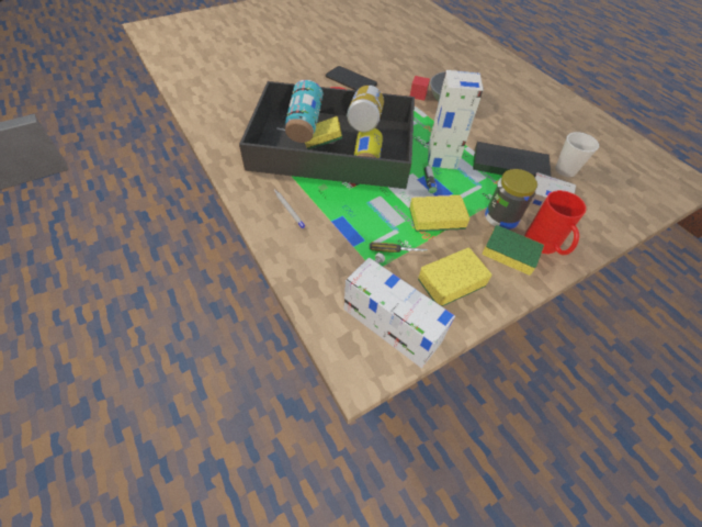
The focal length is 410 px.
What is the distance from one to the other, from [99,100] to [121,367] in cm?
161.0

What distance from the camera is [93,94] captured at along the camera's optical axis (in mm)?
2217

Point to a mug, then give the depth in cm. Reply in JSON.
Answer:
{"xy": [555, 224], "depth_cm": 77.4}

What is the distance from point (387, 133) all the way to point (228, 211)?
458 mm

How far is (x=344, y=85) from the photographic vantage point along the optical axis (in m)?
1.175

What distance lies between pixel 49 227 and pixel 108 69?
1229 mm

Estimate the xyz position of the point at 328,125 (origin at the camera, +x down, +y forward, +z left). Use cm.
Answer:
(-32.4, 95.4, 5.3)

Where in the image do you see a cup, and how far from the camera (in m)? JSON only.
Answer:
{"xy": [575, 156], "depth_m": 0.931}

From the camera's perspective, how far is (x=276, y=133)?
1031mm

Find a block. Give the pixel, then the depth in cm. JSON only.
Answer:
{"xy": [419, 88], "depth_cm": 112.7}

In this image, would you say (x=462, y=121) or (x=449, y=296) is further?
(x=462, y=121)

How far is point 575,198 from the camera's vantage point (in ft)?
2.592

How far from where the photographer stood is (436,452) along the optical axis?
47.99 inches

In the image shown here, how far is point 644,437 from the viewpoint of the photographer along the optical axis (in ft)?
4.172

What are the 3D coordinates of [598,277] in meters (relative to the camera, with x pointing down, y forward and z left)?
(0.055, 1.633, -0.997)

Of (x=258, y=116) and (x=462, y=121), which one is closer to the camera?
(x=462, y=121)

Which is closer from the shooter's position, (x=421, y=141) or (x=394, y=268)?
(x=394, y=268)

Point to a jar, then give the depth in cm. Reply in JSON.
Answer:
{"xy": [304, 111], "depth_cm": 90.0}

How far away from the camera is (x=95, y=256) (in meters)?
1.587

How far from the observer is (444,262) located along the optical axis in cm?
76.4

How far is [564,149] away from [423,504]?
100.5cm
